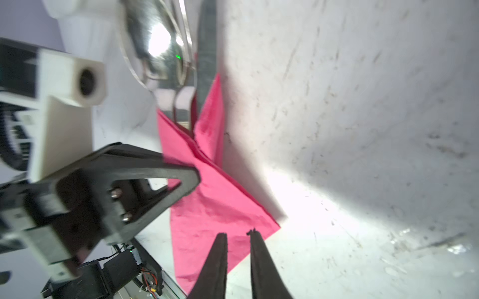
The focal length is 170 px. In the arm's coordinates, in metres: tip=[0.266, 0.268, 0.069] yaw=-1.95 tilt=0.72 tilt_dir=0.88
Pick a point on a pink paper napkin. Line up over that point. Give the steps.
Pink paper napkin: at (220, 208)
Where the gripper would land: (277, 198)
Offset right in the image ~ -0.042 m
Offset up in the image ~ -0.014 m
Image right, in the arm's axes = (cos(yaw), sin(yaw)) = (cos(-1.95), sin(-1.95)) = (-0.370, -0.929)
Image up, in the arm's axes = (-sin(yaw), cos(yaw)) = (0.929, -0.370)
Move = offset right * image right + offset up * image up = -0.042 * (-0.370, -0.929) + (-0.014) * (0.929, -0.370) = (0.003, 0.044) m
Goal = tip + move = (0.266, 0.268) + (0.003, 0.044) = (0.269, 0.312) m
Length of the move = sqrt(0.003**2 + 0.044**2) = 0.044 m
Lined up already (within 0.02 m)? 0.044 >= 0.02, so no
